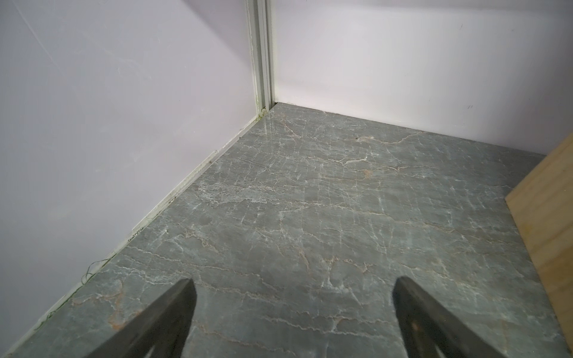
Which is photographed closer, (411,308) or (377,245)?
(411,308)

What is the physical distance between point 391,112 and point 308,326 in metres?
0.39

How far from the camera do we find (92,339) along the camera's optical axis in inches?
6.26

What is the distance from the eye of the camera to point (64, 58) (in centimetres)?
16.8

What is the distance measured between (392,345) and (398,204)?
0.14 meters

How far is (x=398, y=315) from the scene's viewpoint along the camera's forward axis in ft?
0.29

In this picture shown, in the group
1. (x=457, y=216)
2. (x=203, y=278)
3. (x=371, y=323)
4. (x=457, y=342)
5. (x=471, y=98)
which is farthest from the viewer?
(x=471, y=98)

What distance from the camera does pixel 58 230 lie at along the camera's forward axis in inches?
7.23

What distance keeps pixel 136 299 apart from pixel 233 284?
0.09 metres

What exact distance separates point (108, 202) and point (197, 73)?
0.20 metres

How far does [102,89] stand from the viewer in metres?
0.20

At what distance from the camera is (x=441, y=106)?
0.37m

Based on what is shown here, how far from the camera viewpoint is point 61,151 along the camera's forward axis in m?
0.18

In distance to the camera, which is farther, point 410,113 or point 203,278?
point 410,113

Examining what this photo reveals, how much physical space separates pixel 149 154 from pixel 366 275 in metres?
0.28

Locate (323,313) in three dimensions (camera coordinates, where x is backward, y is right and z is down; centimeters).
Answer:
(-17.0, 2.8, 10.8)

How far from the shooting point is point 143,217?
0.837 feet

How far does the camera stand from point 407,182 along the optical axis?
27.9 centimetres

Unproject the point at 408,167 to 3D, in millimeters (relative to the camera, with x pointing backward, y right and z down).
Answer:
(-300, 177, -12)

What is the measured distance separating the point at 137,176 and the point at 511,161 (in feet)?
1.74

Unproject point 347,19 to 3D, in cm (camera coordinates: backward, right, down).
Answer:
(-35.2, 10.1, -25.6)

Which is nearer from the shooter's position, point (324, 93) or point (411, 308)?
point (411, 308)

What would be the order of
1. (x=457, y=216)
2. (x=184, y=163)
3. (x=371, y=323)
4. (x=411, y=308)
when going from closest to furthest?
(x=411, y=308), (x=371, y=323), (x=457, y=216), (x=184, y=163)
